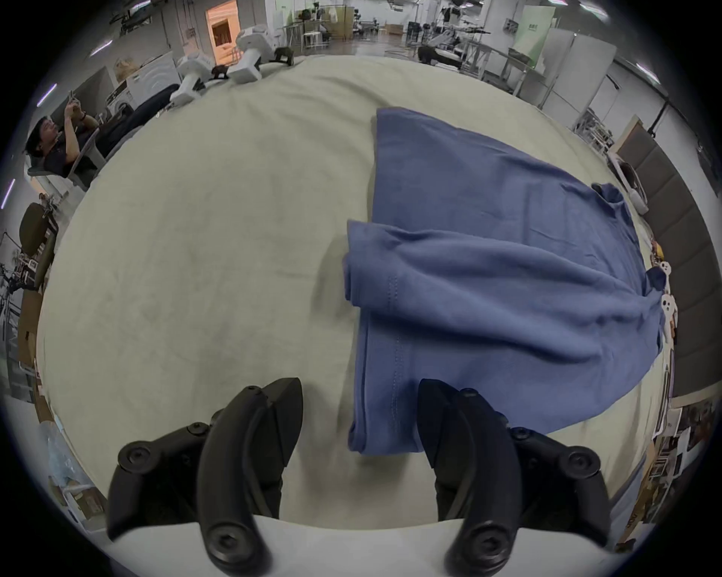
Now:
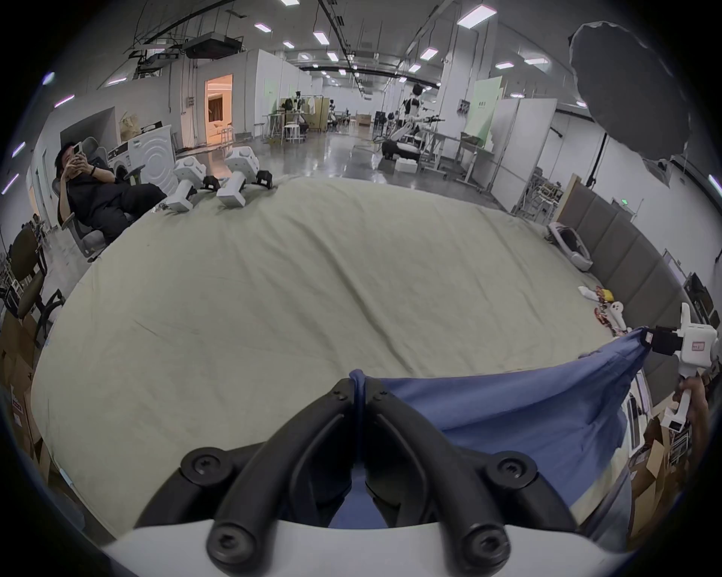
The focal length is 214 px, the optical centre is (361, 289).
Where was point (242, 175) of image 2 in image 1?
[257, 52]
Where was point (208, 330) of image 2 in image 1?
[198, 174]
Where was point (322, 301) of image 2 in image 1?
[359, 126]
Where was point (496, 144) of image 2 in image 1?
[548, 68]
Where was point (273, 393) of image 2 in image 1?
[273, 230]
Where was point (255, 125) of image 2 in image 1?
[270, 39]
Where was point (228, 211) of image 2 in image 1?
[241, 85]
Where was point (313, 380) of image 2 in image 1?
[343, 208]
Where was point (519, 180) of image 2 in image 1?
[572, 109]
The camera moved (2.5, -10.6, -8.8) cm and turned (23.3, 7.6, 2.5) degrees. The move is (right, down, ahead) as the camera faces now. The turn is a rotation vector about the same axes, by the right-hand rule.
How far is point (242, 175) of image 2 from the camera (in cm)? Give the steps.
Match in image 1: (257, 52)
Lens distortion: too large to triangulate
Depth by eye ~ 54.6 cm
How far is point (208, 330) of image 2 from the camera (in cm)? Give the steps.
Match in image 1: (198, 174)
Lens distortion: too large to triangulate
Depth by eye ~ 26.0 cm
